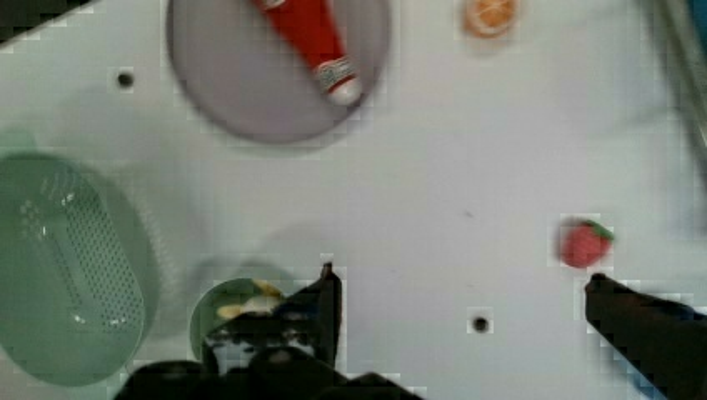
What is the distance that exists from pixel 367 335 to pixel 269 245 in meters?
0.15

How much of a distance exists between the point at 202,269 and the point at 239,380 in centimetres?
50.5

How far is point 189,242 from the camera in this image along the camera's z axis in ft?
1.90

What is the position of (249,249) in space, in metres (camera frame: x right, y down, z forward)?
(-0.127, 0.062, 0.583)

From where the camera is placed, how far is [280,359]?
3.89 inches

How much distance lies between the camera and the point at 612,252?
0.59 metres

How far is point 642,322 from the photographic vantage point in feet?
0.46

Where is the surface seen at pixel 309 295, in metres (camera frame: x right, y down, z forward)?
(-0.014, 0.027, 0.135)

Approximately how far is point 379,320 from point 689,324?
0.49 metres

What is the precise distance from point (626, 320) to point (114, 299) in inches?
21.19

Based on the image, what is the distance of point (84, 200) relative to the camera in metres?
0.55

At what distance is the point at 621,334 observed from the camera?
0.497 feet

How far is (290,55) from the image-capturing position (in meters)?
0.56

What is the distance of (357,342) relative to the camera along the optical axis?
1.965 ft

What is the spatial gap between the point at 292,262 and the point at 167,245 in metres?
0.14

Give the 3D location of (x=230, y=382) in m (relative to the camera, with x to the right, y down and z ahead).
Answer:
(-0.026, 0.037, 0.101)

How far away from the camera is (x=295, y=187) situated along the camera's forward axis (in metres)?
0.59

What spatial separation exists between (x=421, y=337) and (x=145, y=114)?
1.308ft
